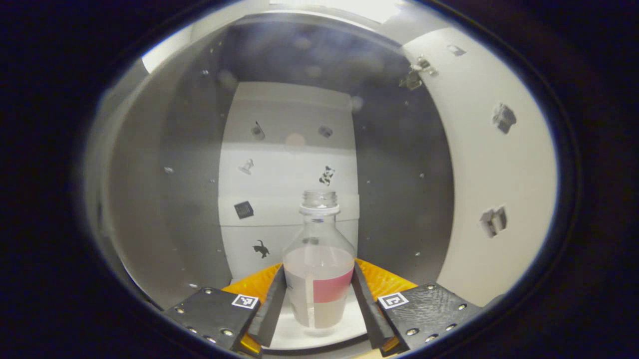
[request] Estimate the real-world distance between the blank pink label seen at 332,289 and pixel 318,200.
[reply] 3.1 in
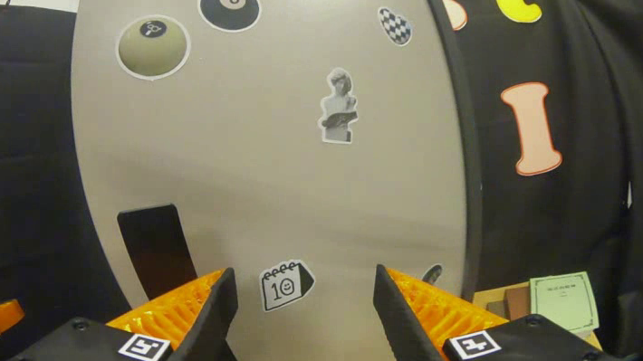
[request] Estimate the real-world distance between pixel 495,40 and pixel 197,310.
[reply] 38.8 in
